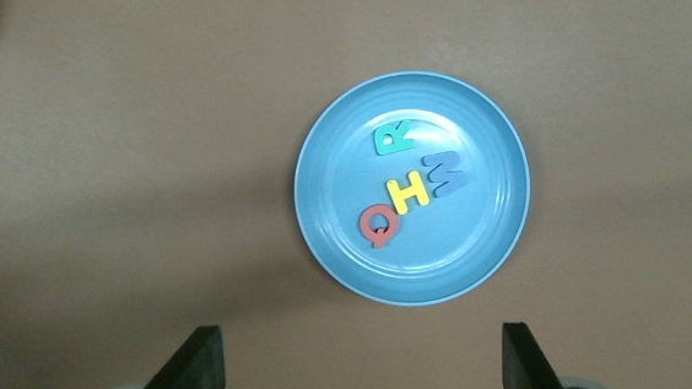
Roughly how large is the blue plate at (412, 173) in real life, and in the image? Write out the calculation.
Real size ~ 19.8 cm
Opposite edges: (295, 188), (529, 188)
Size in the image = 529 - 295 = 234 px
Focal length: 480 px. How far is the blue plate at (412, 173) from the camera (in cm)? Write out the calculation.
Distance from the camera = focal length * real size / size in the image = 480 * 19.8 / 234 = 40.6 cm
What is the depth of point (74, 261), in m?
0.408
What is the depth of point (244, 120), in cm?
41.1
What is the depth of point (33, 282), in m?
0.407
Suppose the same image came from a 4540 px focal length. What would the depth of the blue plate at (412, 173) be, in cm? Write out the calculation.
Distance from the camera = focal length * real size / size in the image = 4540 * 19.8 / 234 = 384.2 cm
